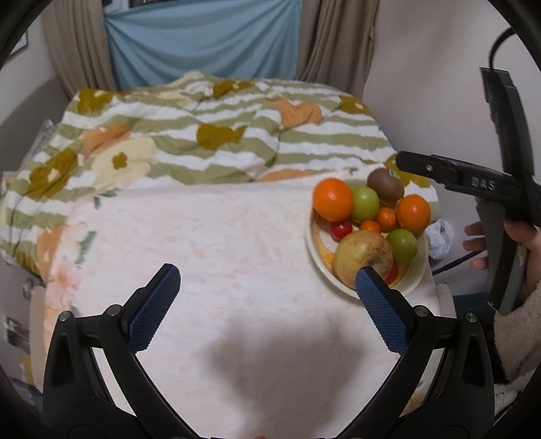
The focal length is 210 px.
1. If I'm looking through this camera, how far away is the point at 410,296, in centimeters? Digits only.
23.1
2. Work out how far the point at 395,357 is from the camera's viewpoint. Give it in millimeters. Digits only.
182
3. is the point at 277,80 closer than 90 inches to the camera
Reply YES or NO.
YES
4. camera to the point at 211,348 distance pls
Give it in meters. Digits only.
0.193
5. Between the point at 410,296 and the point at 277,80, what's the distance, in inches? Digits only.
47.7
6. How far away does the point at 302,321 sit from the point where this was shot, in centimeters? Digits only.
21.8
